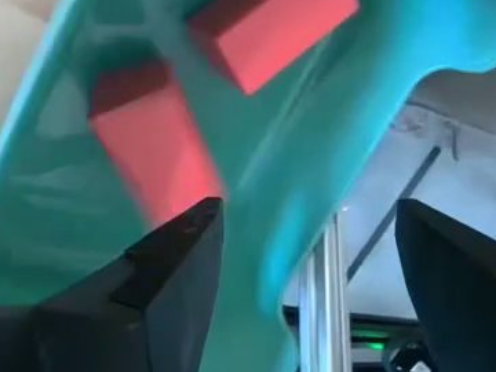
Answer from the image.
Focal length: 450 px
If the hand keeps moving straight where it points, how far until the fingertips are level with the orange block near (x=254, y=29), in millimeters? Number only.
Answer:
72
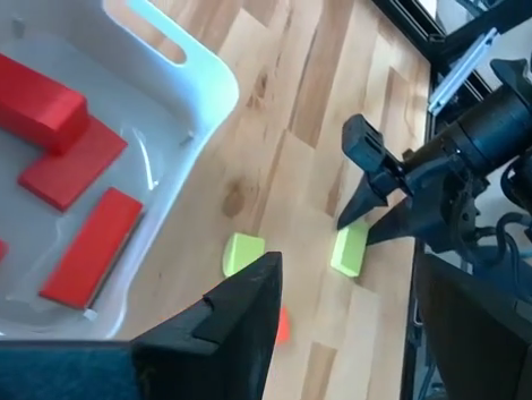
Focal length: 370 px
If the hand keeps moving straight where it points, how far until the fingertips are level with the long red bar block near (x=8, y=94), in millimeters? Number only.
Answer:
115
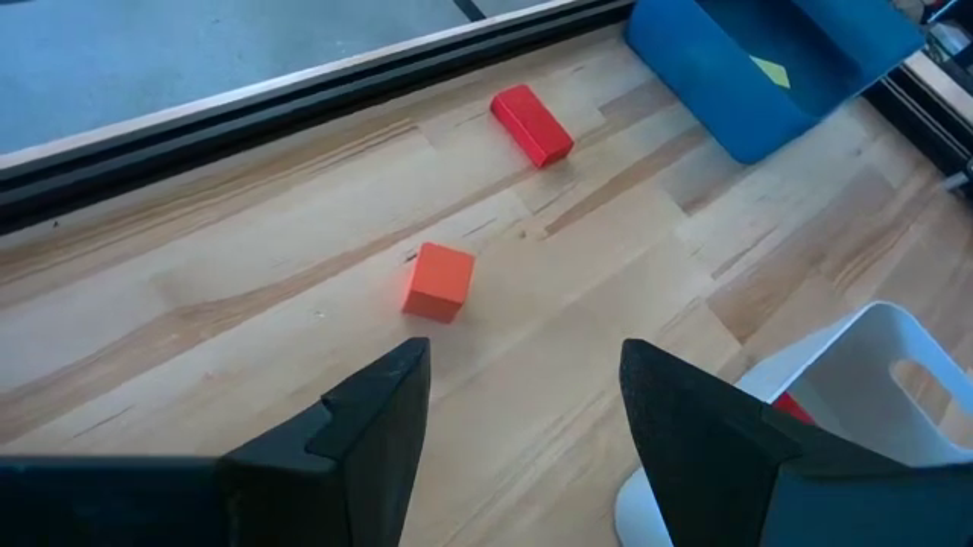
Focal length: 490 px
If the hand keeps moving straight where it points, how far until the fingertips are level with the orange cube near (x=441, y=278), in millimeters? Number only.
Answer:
145
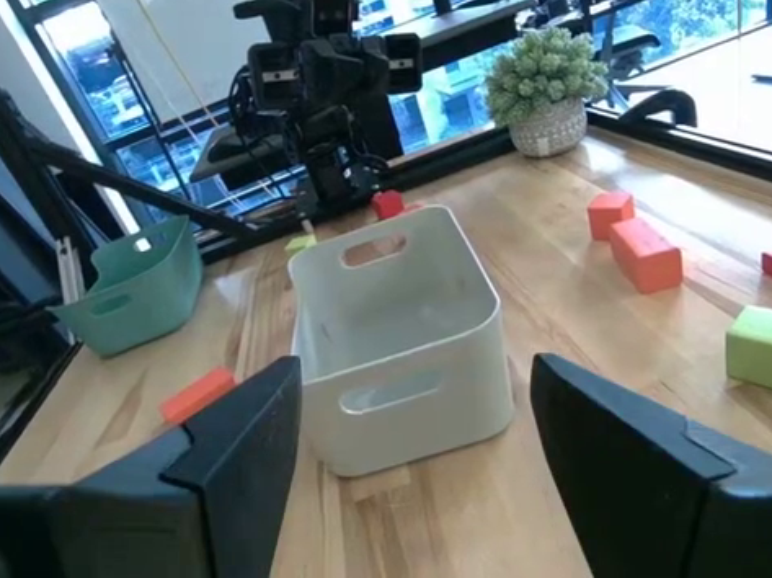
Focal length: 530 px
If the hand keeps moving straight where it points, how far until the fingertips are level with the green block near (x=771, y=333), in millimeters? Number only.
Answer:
147
